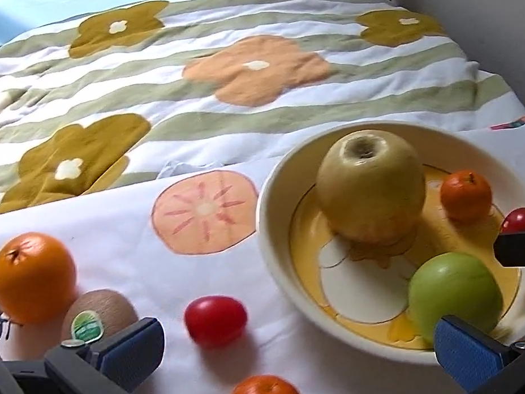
Query: Trimming the picture from its left side, which would disappear sooner: the green apple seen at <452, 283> or the red tomato seen at <216, 318>?
Result: The red tomato.
Query: If the robot was trying to centre the kiwi, did its aim overshoot to the left?
Result: No.
Query: If the green apple is towed to the left on screen, is it being pulled toward the red tomato seen at <216, 318>?
Result: Yes.
Query: To slide the kiwi toward the centre of the photo, which side of it should I push, right or left?
Result: Left.
